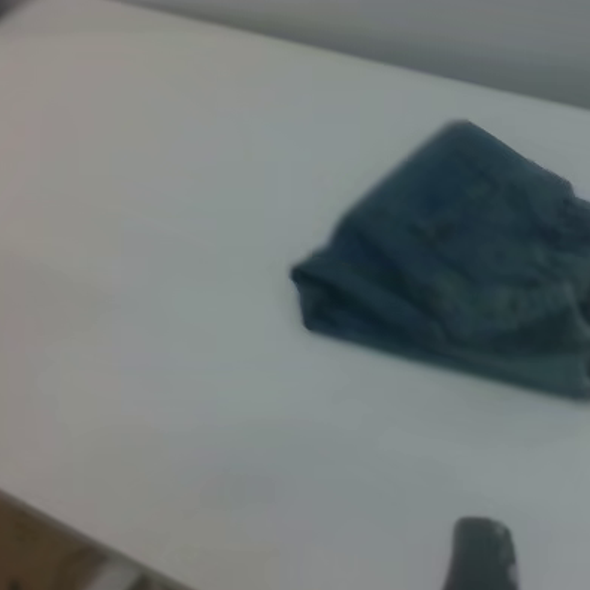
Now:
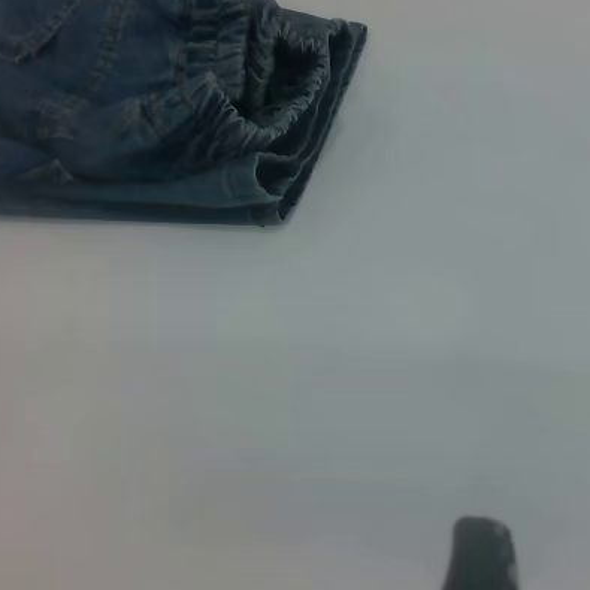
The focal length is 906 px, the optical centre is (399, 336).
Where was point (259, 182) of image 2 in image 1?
[585, 372]
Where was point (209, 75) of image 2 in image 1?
[567, 285]
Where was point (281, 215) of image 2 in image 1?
out of view
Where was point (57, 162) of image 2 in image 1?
[435, 323]
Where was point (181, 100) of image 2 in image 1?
[541, 300]
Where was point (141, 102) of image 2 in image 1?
[510, 294]
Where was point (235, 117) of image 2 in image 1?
[579, 321]
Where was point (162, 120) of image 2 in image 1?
[523, 312]
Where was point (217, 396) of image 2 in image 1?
[516, 532]
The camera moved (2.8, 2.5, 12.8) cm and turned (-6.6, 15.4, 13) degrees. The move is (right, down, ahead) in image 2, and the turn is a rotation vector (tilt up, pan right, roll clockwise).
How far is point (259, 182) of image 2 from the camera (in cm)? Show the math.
Match in image 1: (585, 372)
Lens distortion: small
Without the rotation = (585, 372) rotated by (6.6, -15.4, -13) degrees = (332, 253)
Shift in x = 332 − 259 = 73 px
Pixels from centre = 332 − 399 = -67 px
Depth = (focal length × move right − pixels from centre × move ahead) ÷ shift = (906 × 2.8 − (-67) × 12.8) ÷ 73 = (2536.8 − (-857.6)) ÷ 73 = 3394.4 ÷ 73 = 46.5 cm
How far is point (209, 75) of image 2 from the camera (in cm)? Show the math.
Match in image 1: (567, 285)
Lens distortion: small
Without the rotation = (567, 285) rotated by (6.6, -15.4, -13) degrees = (296, 171)
Shift in y = 171 − 75 = 96 px
Pixels from centre = 171 − 336 = -165 px
Depth = (focal length × move down − pixels from centre × move ahead) ÷ shift = (906 × 2.5 − (-165) × 12.8) ÷ 96 = (2265 − (-2112)) ÷ 96 = 4377 ÷ 96 = 45.6 cm
